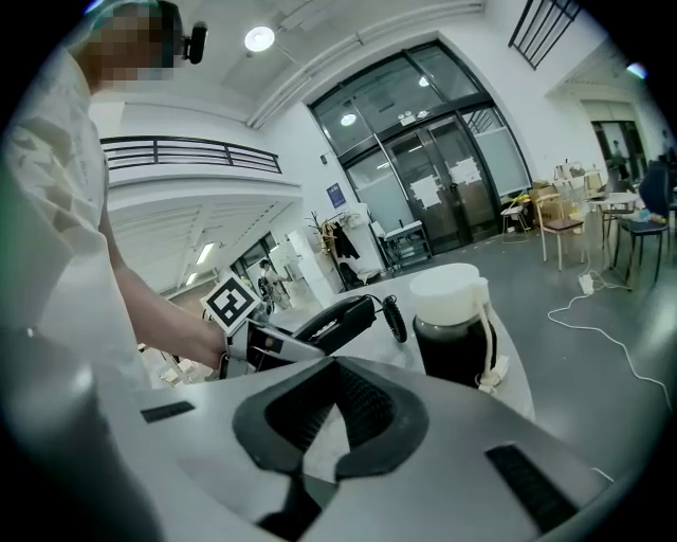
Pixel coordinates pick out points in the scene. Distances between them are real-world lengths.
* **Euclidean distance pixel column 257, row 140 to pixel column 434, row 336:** 15.2 ft.
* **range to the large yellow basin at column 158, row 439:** Can't see any large yellow basin.
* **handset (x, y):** column 327, row 314
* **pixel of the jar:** column 453, row 323
